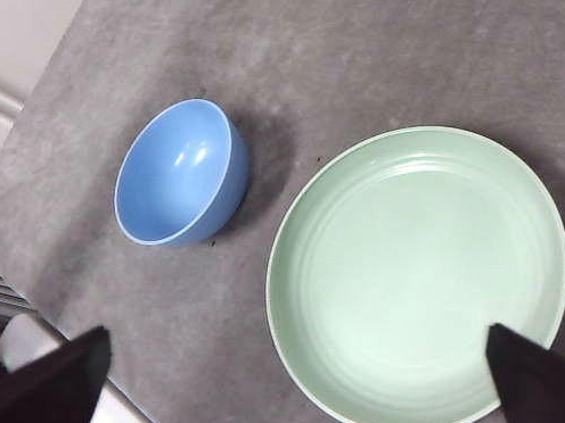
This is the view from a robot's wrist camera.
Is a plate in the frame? Yes.
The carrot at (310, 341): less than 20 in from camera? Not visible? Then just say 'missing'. missing
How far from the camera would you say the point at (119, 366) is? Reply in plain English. Approximately 18.6 in.
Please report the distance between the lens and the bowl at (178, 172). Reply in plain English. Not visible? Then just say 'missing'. Somewhere near 19.9 in.
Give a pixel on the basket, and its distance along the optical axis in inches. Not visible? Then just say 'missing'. missing
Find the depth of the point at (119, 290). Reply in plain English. Roughly 20.1 in from the viewpoint.
